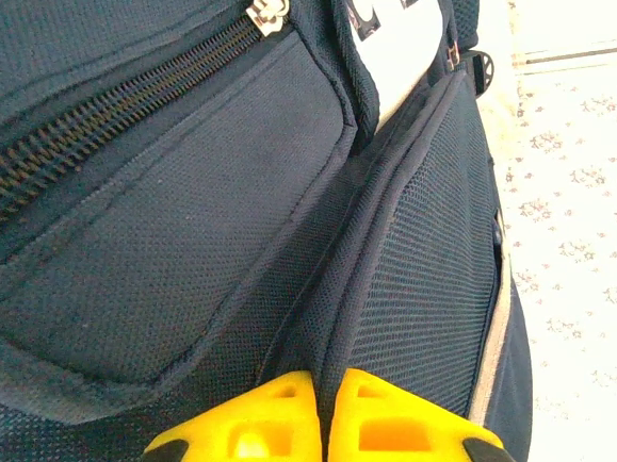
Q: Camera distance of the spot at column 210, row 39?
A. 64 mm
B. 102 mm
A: B
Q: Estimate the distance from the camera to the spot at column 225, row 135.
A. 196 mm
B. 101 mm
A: B
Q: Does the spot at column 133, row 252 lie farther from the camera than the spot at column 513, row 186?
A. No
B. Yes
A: A
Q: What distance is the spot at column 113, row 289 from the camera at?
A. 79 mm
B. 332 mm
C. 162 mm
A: A
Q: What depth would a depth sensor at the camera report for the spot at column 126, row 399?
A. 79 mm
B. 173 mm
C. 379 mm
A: A
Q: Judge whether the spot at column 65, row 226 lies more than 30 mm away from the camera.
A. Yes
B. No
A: A
